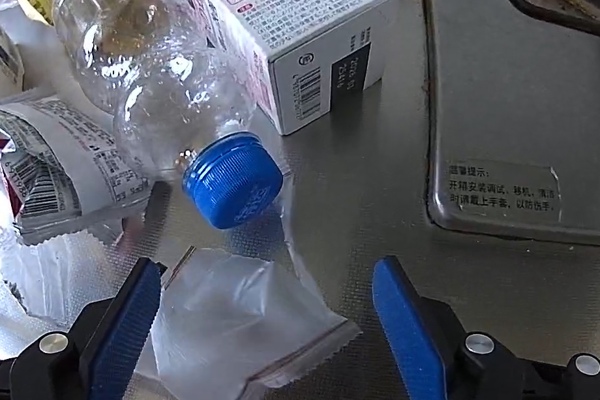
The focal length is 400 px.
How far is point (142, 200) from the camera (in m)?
0.164
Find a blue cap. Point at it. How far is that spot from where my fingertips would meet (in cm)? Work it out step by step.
Where the fingertips would meet: at (266, 276), depth ~ 12.9 cm
Blue cap: at (233, 179), depth ~ 12.2 cm
Forward = object depth - fingertip depth = 12.2 - 12.9 = -0.7 cm
Right of the fingertips ~ -1.0 cm
Down from the fingertips ~ -3.2 cm
Straight-line distance = sqrt(forward**2 + right**2 + down**2) = sqrt((-0.7)**2 + (-1.0)**2 + (-3.2)**2) = 3.4 cm
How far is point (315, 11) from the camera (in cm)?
13.0
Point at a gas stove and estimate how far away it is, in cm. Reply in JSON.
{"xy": [577, 32], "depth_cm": 17.0}
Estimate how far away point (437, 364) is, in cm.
6.8
